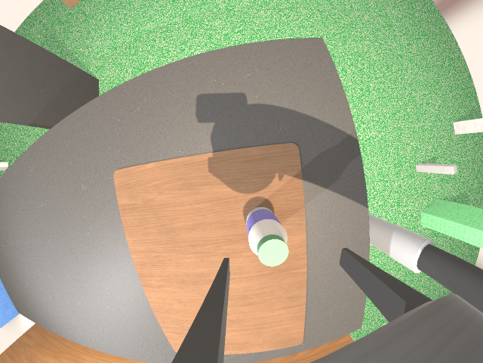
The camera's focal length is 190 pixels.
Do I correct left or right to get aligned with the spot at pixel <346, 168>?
Confirmed: right.
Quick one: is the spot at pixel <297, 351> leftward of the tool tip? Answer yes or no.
no
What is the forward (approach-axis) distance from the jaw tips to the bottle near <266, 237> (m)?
0.076 metres or so.
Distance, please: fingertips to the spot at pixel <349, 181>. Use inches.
Around 9.4 inches, I'd say.
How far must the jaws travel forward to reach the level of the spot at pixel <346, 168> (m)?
About 0.180 metres, forward only.
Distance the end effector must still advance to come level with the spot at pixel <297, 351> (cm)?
Estimated 17.0 centimetres.
